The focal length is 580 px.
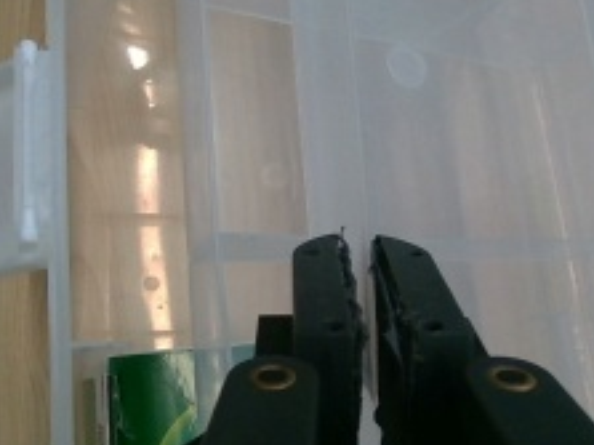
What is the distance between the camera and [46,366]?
0.239 metres

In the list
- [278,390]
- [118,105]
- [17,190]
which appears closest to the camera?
[278,390]

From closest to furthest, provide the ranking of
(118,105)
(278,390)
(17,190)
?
(278,390) → (17,190) → (118,105)

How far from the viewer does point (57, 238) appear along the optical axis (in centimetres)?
16.3

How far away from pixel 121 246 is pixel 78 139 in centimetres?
5.3

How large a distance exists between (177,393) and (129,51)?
182 mm

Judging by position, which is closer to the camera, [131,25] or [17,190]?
[17,190]

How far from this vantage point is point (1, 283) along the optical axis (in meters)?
0.239

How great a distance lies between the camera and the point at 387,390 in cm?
8.8

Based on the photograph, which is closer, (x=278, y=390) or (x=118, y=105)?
(x=278, y=390)

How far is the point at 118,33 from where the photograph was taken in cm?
29.2

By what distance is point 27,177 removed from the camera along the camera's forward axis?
165 mm

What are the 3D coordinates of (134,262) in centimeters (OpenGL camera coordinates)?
(-7.4, -1.8, -26.4)

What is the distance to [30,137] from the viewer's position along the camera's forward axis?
16.9 centimetres

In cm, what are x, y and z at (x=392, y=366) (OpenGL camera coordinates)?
(1.4, -2.2, -8.6)

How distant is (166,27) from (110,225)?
0.112 meters

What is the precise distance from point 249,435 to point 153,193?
0.748ft

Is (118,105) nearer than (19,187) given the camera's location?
No

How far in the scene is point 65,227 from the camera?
0.166 meters

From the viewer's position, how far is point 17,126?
0.169 m

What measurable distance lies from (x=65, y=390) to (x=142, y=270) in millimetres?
112

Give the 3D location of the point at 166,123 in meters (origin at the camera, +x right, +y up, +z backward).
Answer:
(-0.065, 0.049, -0.290)

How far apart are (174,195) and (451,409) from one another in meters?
0.222
